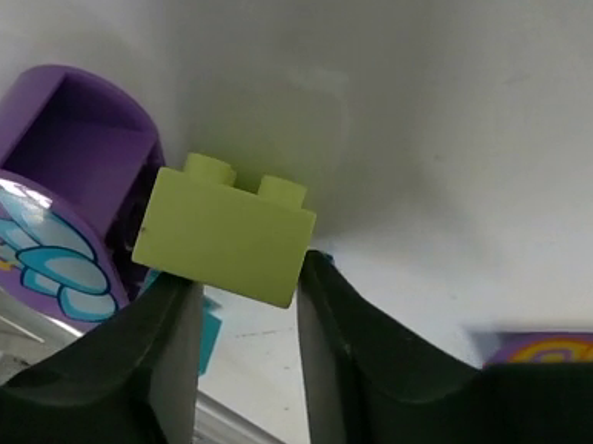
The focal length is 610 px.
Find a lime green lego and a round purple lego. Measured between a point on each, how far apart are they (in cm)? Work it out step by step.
Lime green lego: at (226, 228), depth: about 12.0 cm
Round purple lego: at (49, 182), depth: about 11.8 cm
Difference across the image: about 3.6 cm
Depth difference = 12.0 - 11.8 = 0.2 cm
Straight-line distance = sqrt(difference across the image^2 + depth difference^2) = sqrt(3.6^2 + 0.2^2) = 3.6 cm
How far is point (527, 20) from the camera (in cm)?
9.4
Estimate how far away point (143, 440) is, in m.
0.076
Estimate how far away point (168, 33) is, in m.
0.116
